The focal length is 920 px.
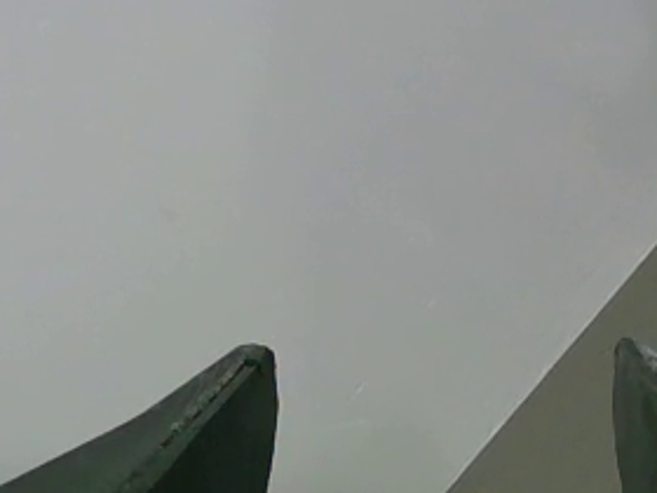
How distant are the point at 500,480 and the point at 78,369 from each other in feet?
0.829

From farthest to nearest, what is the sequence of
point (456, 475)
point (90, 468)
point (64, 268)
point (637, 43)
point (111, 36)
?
1. point (456, 475)
2. point (637, 43)
3. point (64, 268)
4. point (111, 36)
5. point (90, 468)

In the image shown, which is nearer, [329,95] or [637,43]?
[329,95]

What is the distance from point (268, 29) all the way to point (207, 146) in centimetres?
6.6

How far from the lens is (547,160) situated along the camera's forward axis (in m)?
0.521

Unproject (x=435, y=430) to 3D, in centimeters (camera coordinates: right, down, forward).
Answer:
(6.7, 11.4, 56.6)

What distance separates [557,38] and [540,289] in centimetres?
15.1

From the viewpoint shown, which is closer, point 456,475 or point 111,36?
point 111,36

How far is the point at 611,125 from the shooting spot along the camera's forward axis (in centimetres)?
52.4

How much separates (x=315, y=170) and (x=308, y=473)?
18.7cm

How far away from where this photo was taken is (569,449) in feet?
1.717

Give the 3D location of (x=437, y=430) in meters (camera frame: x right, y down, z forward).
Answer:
(0.068, 0.114, 0.566)

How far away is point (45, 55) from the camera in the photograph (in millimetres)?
434

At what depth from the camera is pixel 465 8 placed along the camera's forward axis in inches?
18.76

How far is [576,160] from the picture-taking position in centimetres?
52.6

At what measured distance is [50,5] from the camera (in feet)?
1.400

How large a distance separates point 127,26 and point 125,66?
0.73 inches

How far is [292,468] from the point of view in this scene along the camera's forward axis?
54.8cm

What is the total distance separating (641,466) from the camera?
0.397 ft

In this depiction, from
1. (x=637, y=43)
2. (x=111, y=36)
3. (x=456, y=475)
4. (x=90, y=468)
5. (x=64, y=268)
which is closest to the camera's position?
(x=90, y=468)

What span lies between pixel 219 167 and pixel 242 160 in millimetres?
12

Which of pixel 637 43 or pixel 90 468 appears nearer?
pixel 90 468

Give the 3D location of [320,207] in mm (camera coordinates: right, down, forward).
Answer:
(-3, -21, 495)
